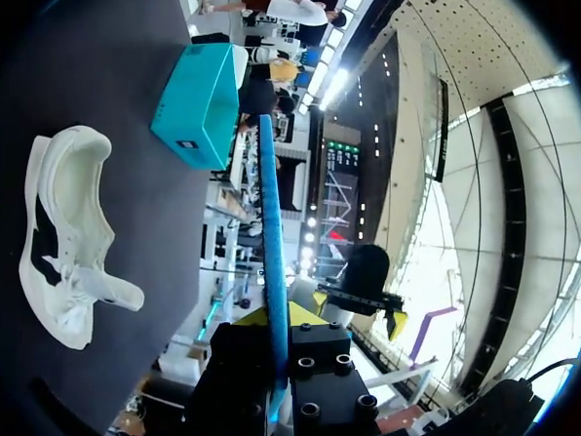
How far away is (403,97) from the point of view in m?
5.038

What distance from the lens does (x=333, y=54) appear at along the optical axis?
489.1cm

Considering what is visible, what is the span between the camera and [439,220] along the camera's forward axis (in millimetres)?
4585

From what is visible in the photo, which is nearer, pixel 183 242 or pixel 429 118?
pixel 183 242

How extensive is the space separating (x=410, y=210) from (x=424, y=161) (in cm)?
151.9

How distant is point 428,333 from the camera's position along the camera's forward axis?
1.599 m

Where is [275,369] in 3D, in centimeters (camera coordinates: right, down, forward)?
(-0.5, 5.4, 5.9)

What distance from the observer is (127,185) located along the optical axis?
325 millimetres

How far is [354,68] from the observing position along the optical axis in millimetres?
5738

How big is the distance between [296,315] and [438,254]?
5.781m

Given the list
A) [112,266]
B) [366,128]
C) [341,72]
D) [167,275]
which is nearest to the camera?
[112,266]

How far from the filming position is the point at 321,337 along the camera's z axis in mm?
62

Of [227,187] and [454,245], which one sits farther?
[454,245]

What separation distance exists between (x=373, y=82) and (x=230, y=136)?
7905 mm

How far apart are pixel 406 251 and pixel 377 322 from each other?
7.222 feet

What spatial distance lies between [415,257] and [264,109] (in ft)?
17.394

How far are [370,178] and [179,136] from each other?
712.3 centimetres

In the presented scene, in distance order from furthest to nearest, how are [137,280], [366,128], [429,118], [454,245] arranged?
[366,128] > [429,118] > [454,245] > [137,280]

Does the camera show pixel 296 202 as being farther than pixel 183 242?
Yes

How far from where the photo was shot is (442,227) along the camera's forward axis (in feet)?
14.730

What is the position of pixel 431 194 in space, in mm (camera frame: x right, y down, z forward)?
(3995, -691, 4834)

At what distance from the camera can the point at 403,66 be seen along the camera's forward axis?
489.4 centimetres

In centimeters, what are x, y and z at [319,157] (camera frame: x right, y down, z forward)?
(100.9, -210.5, 693.3)
